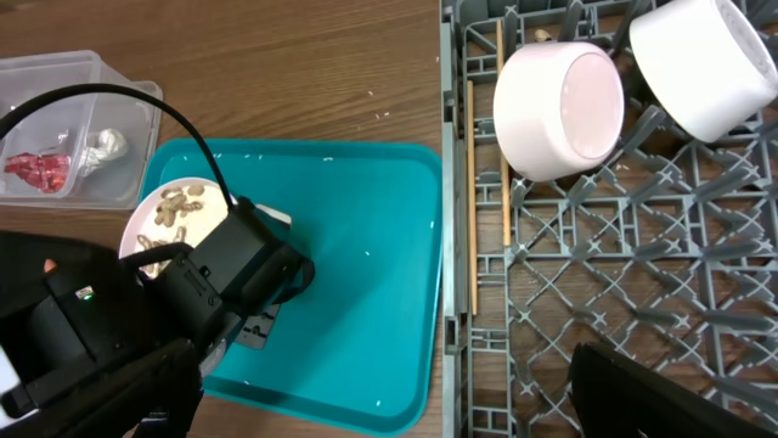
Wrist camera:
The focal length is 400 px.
### If only the left half of the picture were blacked out, would the white cup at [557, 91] be mostly blacked out too?
no

### Scanning the photo from its left edge to its right, does the centre come before or after the white cup?
before

